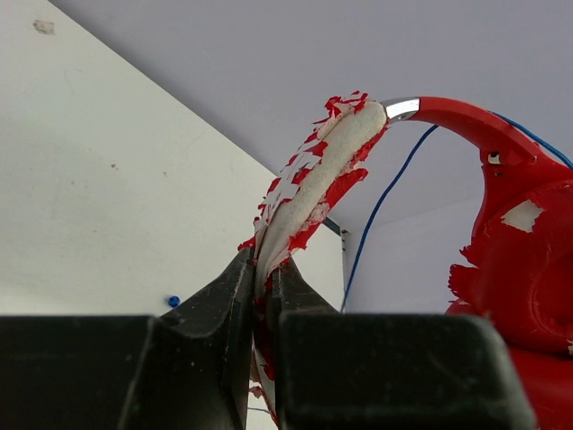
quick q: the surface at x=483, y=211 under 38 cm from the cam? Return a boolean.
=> True
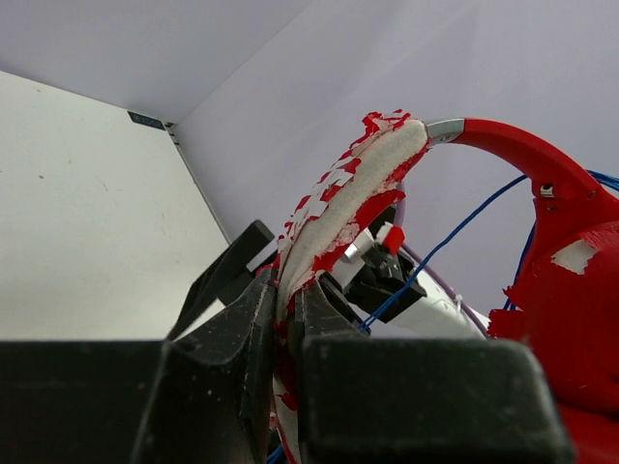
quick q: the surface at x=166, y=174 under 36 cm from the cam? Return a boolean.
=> False
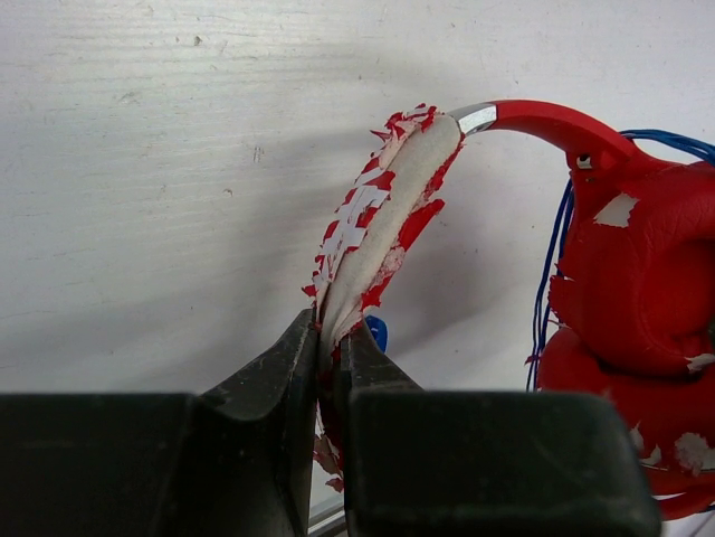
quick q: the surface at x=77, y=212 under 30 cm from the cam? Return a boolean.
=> True
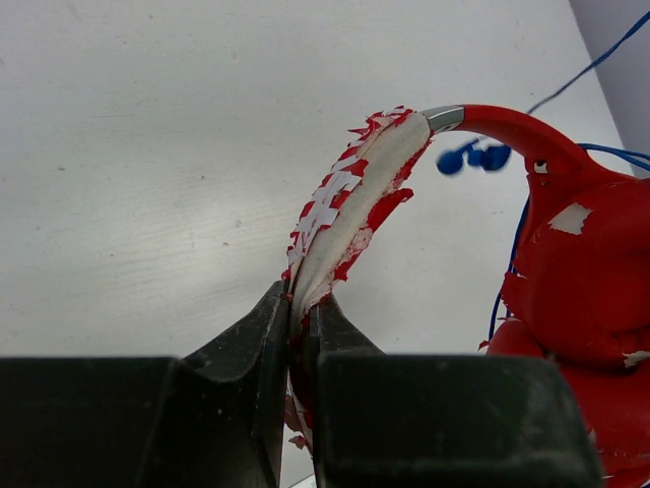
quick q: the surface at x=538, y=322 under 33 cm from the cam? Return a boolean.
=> True
